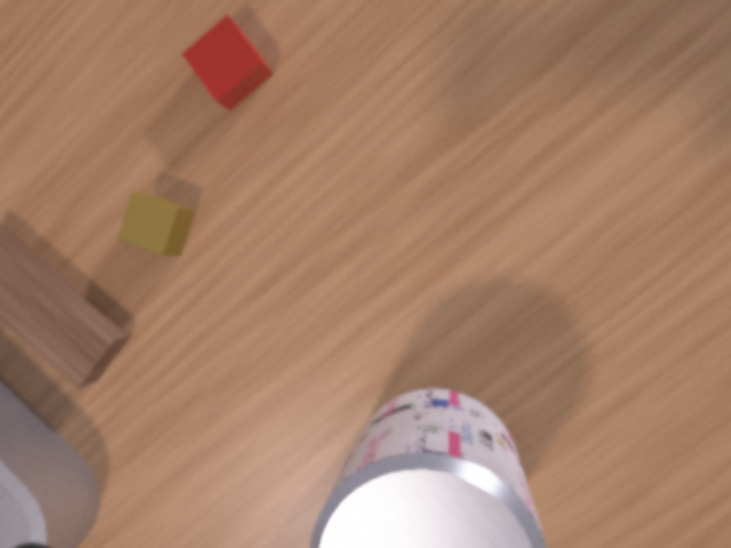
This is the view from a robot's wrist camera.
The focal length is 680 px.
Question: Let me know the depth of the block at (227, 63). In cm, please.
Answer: Roughly 30.0 centimetres.

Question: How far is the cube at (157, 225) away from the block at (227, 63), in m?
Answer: Roughly 0.076 metres.

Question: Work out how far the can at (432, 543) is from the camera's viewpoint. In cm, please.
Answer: Roughly 20.2 centimetres.

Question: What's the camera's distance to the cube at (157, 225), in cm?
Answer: Roughly 30.2 centimetres.

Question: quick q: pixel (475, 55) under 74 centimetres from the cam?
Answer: Yes.

